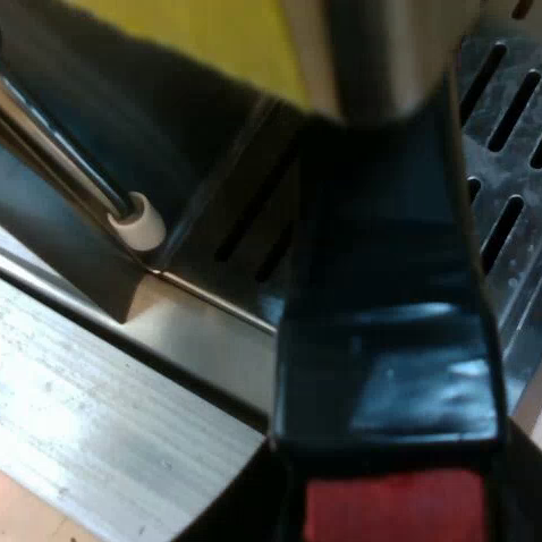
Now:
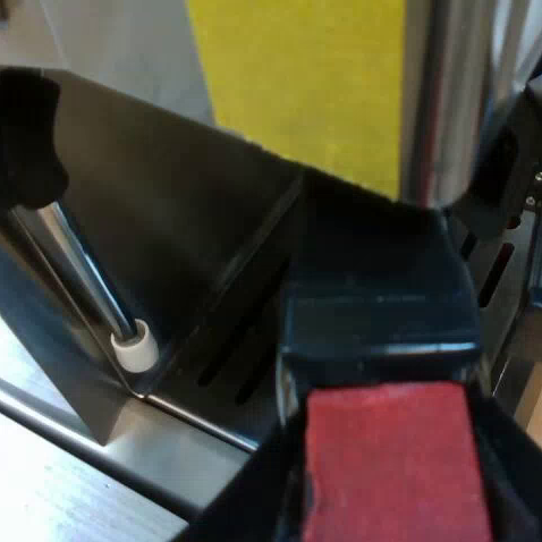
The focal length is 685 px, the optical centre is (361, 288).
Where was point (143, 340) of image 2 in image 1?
[144, 216]
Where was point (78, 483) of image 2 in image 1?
[97, 362]
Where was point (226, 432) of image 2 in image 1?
[248, 314]
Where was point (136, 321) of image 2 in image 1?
[131, 194]
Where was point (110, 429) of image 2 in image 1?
[127, 306]
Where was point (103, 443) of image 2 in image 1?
[121, 321]
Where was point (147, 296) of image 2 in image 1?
[148, 165]
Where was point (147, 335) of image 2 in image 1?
[148, 208]
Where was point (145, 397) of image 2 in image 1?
[161, 273]
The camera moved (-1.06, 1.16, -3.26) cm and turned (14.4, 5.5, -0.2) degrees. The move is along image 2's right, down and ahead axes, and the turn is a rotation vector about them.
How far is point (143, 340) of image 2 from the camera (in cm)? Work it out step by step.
In image 1: (144, 216)
Lens distortion: small
Corrected for the turn = (144, 216) rotated by (-14.4, -5.5, 0.2) degrees = (67, 389)
Disparity in x = 67 - 143 = -76 px
Pixels from centre = 67 - 361 = -294 px
Depth = (focal length * move right - pixels from centre * move ahead) / disparity = (685 * (-1.06) - (-294) * (-3.26)) / (-76) = (-726.1 - 958.44) / (-76) = -1684.54 / (-76) = 22.2 cm
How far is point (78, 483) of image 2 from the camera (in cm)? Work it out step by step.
In image 1: (97, 362)
Lens distortion: small
Corrected for the turn = (97, 362) rotated by (-14.4, -5.5, 0.2) degrees = (-2, 552)
Disparity in x = -2 - 78 = -80 px
Pixels from centre = -2 - 361 = -363 px
Depth = (focal length * move right - pixels from centre * move ahead) / disparity = (685 * (-1.06) - (-363) * (-3.26)) / (-80) = (-726.1 - 1183.38) / (-80) = -1909.48 / (-80) = 23.9 cm
